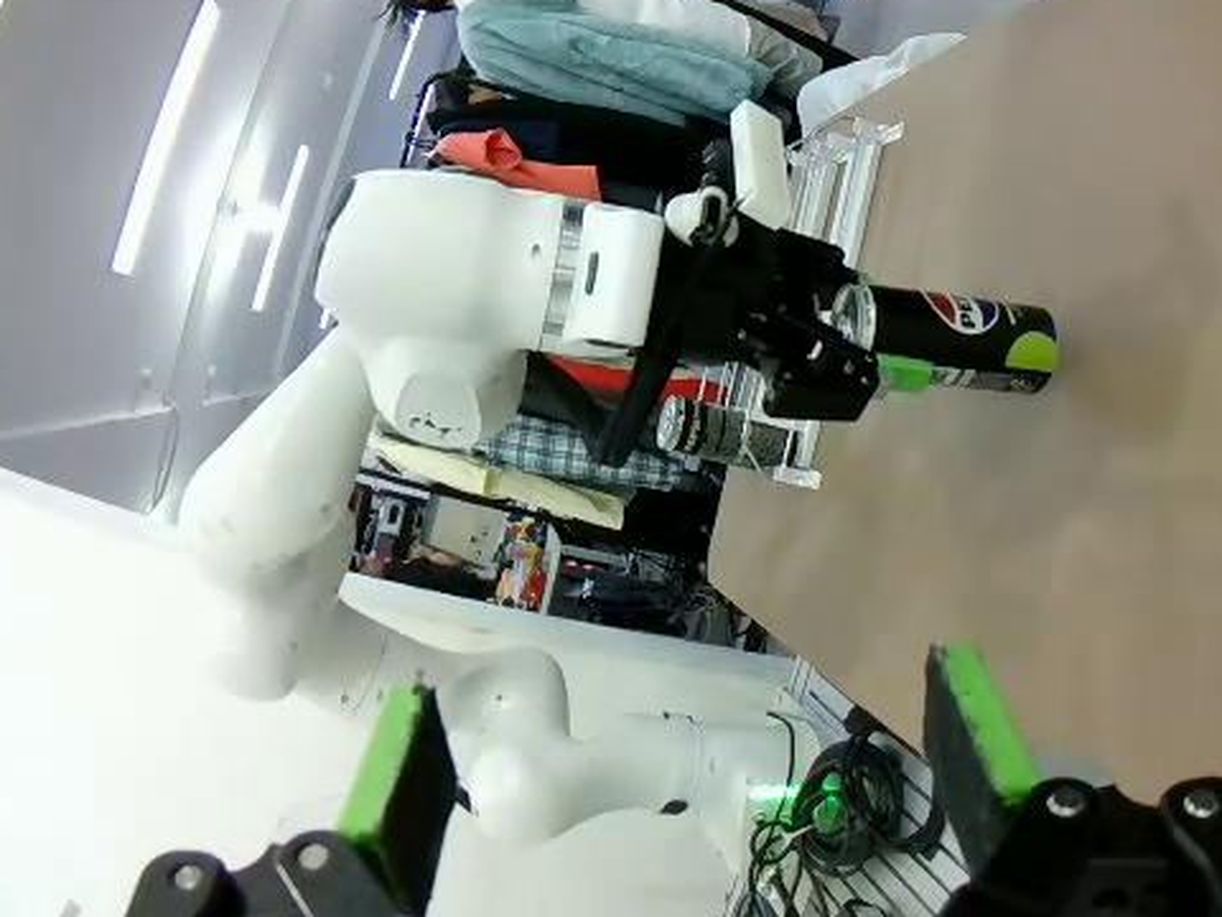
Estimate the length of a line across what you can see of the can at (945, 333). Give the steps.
Actual size ~ 5.7 cm
Edges: (940, 385), (949, 293)
Apparent size = sqrt((949 - 940)**2 + (385 - 293)**2) = 92 px
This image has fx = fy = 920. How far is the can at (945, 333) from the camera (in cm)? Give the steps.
Distance from the camera = focal length * actual size / apparent size = 920 * 5.7 / 92 = 57.0 cm
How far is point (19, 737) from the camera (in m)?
1.144
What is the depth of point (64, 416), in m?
2.886
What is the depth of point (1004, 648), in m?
0.549
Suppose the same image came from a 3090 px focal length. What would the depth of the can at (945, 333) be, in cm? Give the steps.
Distance from the camera = focal length * actual size / apparent size = 3090 * 5.7 / 92 = 191.4 cm
